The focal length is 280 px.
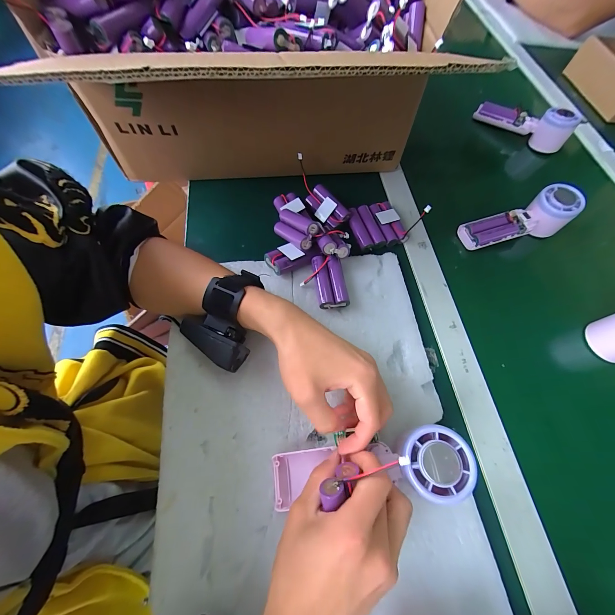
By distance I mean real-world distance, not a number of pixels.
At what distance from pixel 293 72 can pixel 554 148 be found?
56.7 centimetres

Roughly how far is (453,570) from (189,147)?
523mm

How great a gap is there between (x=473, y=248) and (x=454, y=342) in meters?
0.15

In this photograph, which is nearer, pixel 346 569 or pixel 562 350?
pixel 346 569

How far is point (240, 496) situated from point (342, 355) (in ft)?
0.52

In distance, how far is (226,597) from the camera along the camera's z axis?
0.716 ft

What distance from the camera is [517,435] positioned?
53.3 centimetres

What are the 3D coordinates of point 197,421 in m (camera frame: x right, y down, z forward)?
(-0.107, 0.111, 0.271)

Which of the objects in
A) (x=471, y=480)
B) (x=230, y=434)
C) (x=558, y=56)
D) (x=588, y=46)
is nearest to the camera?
(x=471, y=480)

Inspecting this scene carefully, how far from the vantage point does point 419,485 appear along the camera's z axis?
0.22m

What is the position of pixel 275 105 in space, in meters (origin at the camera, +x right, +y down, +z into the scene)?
(-0.034, -0.212, 0.293)

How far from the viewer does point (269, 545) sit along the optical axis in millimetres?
236

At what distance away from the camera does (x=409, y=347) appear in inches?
12.58

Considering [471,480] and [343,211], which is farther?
[343,211]

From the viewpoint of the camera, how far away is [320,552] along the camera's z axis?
0.18 meters

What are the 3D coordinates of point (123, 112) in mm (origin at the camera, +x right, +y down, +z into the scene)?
(-205, -218, 312)

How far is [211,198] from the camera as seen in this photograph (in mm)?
423

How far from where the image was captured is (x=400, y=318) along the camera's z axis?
1.091 ft

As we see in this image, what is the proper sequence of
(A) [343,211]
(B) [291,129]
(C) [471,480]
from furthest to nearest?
(A) [343,211] > (B) [291,129] > (C) [471,480]

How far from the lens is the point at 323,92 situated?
26.7 centimetres

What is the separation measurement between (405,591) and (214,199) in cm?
49.4

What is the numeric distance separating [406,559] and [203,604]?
0.17 m

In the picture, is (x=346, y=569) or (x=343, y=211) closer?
(x=346, y=569)
